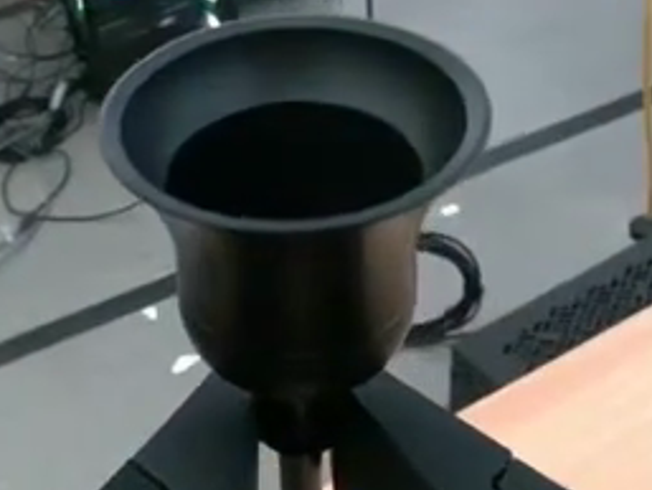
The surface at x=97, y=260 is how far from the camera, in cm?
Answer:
186.8
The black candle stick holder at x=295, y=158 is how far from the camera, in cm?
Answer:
9.6
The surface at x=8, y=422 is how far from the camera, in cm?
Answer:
151.8
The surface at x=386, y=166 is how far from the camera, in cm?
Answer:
9.3
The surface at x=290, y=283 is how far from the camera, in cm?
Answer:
7.5
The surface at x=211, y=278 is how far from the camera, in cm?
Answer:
7.8
